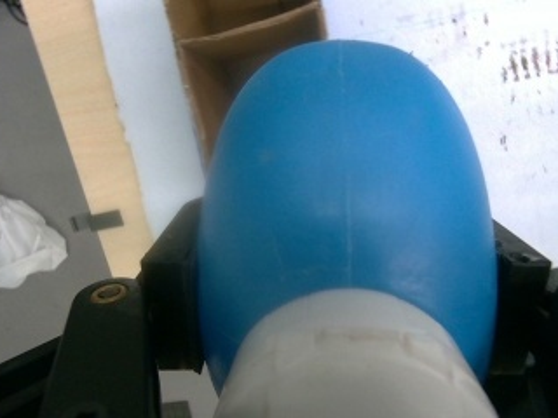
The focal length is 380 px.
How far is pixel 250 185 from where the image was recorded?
0.071 metres

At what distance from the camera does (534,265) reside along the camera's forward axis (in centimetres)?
7.1

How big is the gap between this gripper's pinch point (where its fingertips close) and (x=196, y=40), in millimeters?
189

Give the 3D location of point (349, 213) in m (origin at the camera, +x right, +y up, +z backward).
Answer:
(0.012, -0.001, -0.066)

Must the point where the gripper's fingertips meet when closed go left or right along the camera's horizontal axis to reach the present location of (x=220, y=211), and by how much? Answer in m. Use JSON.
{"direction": "left", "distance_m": 0.024}

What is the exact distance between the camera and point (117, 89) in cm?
42.7

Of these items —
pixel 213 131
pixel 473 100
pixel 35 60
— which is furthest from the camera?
pixel 35 60

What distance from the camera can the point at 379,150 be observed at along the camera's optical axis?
69mm

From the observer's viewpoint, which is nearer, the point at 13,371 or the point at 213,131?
the point at 13,371

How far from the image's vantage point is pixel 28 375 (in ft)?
0.217

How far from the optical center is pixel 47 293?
49.12 inches

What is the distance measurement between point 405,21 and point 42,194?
3.795 ft

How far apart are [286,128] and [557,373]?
0.211 feet

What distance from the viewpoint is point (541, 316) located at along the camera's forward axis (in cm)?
7.0

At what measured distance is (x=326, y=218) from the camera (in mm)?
66

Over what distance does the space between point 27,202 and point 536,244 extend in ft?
4.269

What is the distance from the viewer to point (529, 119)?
0.398 m

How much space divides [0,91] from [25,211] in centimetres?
35.3

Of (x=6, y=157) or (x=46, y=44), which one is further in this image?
(x=6, y=157)

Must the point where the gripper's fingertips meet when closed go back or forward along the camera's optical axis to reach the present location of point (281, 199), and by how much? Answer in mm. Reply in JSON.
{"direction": "back", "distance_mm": 45}

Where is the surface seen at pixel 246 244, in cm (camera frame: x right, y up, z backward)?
(-0.6, -0.7, -7.0)

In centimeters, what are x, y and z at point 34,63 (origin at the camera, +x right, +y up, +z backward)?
(-68.5, 40.8, -106.8)

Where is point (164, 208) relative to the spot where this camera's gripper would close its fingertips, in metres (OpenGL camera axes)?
(-0.149, 0.009, -0.346)

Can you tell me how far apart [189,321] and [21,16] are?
51.36 inches

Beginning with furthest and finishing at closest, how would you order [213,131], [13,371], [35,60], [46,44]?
[35,60], [46,44], [213,131], [13,371]

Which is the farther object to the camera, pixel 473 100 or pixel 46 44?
pixel 46 44

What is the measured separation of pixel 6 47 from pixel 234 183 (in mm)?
1319
